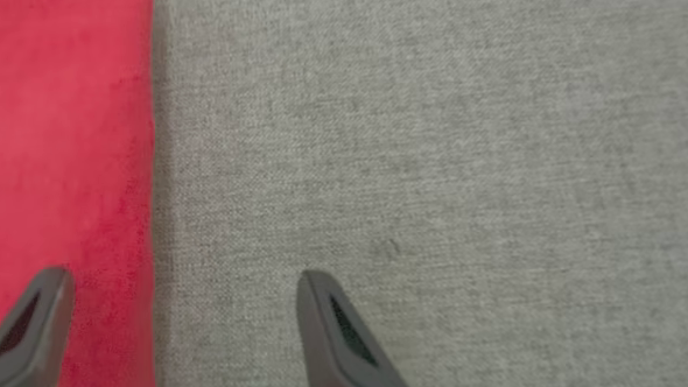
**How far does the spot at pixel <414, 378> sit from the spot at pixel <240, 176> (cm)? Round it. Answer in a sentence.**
Measured in 3D, the distance from the spot at pixel <240, 176> to the spot at pixel <414, 378> is 6 cm.

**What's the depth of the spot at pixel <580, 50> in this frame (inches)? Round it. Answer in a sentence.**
Measured from the camera, the spot at pixel <580, 50> is 7 in away.

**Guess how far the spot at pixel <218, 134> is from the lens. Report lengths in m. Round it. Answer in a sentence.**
The camera sees the spot at pixel <218, 134> at a depth of 0.15 m.

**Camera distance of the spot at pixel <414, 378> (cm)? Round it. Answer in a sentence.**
In this image, the depth of the spot at pixel <414, 378> is roughly 13 cm.

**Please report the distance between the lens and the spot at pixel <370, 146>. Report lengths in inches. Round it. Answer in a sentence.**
The spot at pixel <370, 146> appears at a camera distance of 6 in.

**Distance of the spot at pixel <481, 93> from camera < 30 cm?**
yes

